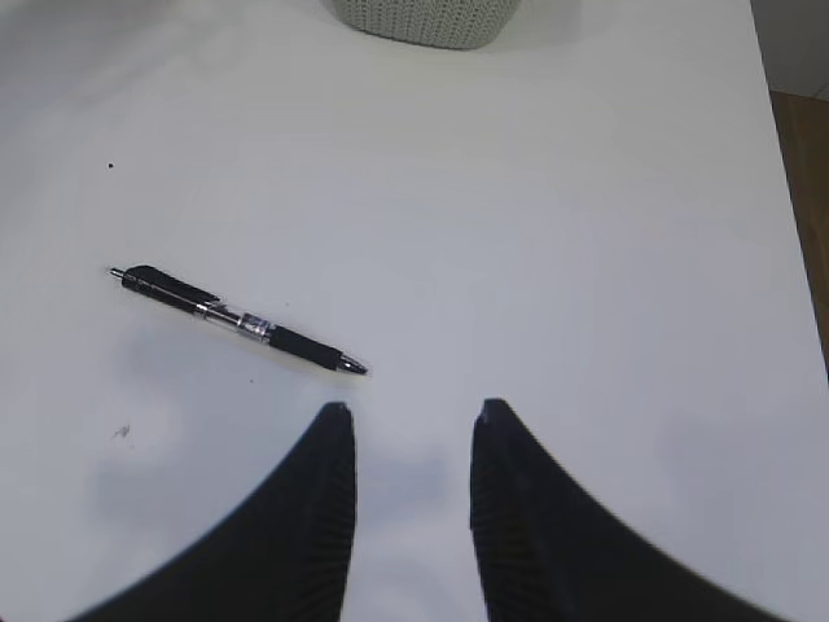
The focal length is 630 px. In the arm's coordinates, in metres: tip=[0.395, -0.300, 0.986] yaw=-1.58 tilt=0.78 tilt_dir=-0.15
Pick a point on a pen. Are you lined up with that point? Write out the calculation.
Pen: at (145, 279)
Spot straight below the gripper: (347, 480)
Offset right in the image ~ -0.109 m
Offset up in the image ~ 0.103 m
Image right, in the arm's axes = (cos(yaw), sin(yaw)) = (cos(-1.58), sin(-1.58)) = (-0.009, -1.000)
Image up, in the arm's axes = (-sin(yaw), cos(yaw)) = (1.000, -0.009)
Move = offset right * image right + offset up * image up = -0.109 * (-0.009, -1.000) + 0.103 * (1.000, -0.009) = (0.104, 0.108) m
Target = tip + move = (0.395, -0.300) + (0.104, 0.108) = (0.499, -0.192) m
Distance to move = sqrt(0.104**2 + 0.108**2) = 0.150 m
Lined up (within 0.02 m)? 0.150 >= 0.02, so no
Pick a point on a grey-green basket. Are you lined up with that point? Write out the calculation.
Grey-green basket: at (459, 25)
Spot straight below the gripper: (347, 480)
Offset right in the image ~ 0.068 m
Offset up in the image ~ 0.293 m
Image right, in the arm's axes = (cos(yaw), sin(yaw)) = (cos(-1.58), sin(-1.58)) = (-0.009, -1.000)
Image up, in the arm's axes = (-sin(yaw), cos(yaw)) = (1.000, -0.009)
Move = offset right * image right + offset up * image up = 0.068 * (-0.009, -1.000) + 0.293 * (1.000, -0.009) = (0.292, -0.071) m
Target = tip + move = (0.395, -0.300) + (0.292, -0.071) = (0.687, -0.371) m
Distance to move = sqrt(0.292**2 + (-0.071)**2) = 0.301 m
Lined up (within 0.02 m)? 0.301 >= 0.02, so no
